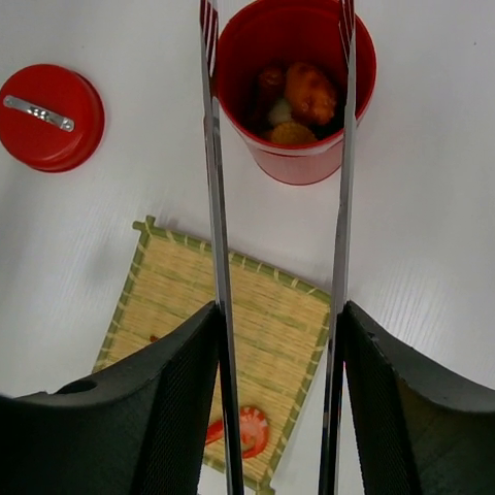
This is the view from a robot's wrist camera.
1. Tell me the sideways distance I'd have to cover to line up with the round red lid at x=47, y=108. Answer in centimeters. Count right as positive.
-23.7
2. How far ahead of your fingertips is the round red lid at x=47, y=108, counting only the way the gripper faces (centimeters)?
28.6
